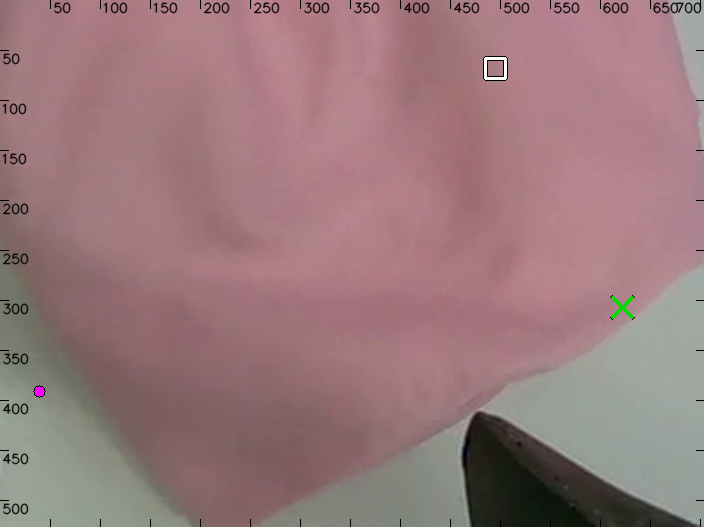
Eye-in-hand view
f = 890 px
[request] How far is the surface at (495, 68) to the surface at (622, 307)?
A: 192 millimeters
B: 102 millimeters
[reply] B
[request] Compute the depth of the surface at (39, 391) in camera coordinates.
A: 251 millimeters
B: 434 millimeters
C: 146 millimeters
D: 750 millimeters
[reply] A
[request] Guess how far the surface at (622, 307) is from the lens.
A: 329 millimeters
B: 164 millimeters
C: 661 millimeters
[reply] A
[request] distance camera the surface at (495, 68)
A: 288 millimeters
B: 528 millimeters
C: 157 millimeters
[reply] A
